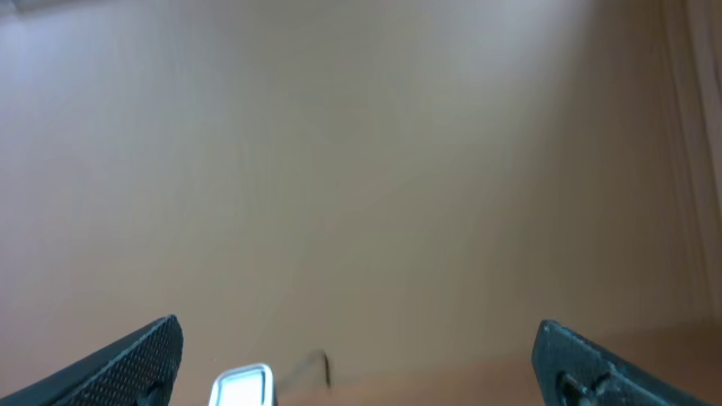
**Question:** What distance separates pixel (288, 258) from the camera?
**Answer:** 641 mm

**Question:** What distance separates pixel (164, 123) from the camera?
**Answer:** 640 mm

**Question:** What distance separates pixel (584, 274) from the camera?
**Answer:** 619 mm

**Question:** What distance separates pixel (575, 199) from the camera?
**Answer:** 612 mm

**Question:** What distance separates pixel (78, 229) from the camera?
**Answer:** 658 mm

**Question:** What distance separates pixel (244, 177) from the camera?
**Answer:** 638 mm

